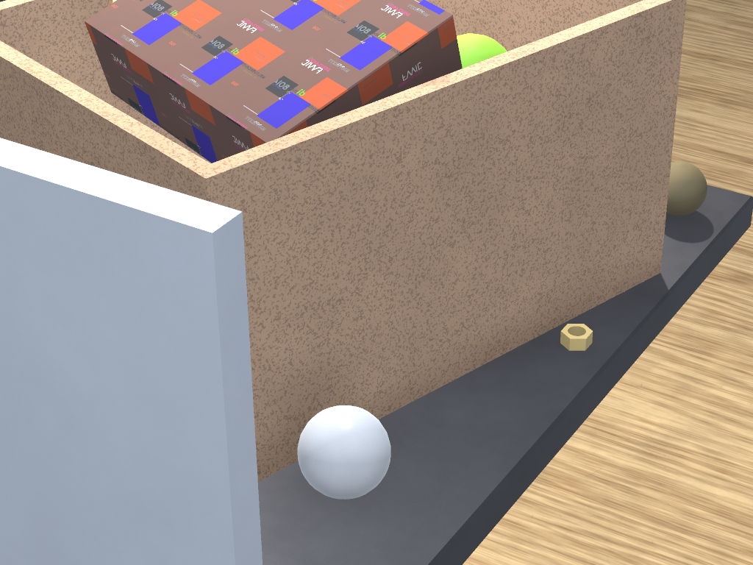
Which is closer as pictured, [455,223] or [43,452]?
[43,452]

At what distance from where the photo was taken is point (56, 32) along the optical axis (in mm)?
1139

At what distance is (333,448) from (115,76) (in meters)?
0.306

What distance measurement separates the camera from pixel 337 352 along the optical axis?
1.023 m

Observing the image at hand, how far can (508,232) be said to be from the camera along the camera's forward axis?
1.090 m

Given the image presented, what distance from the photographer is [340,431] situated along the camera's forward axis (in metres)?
0.977

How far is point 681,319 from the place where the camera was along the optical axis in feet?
7.822

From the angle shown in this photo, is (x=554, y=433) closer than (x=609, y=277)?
Yes

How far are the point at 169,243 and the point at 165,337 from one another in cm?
4.7

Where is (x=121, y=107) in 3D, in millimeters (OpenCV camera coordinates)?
(-185, -128, 1202)

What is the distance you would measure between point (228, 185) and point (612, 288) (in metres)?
0.389

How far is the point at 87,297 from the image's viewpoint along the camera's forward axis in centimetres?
70.2

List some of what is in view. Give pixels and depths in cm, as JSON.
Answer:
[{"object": "box", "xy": [265, 62], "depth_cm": 101.7}]

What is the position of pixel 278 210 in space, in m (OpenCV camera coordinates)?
(-0.056, -0.041, 0.941)

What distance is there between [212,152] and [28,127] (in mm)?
118

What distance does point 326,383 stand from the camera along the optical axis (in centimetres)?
102.8

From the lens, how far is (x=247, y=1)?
1.066 m

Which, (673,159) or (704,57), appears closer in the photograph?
(673,159)
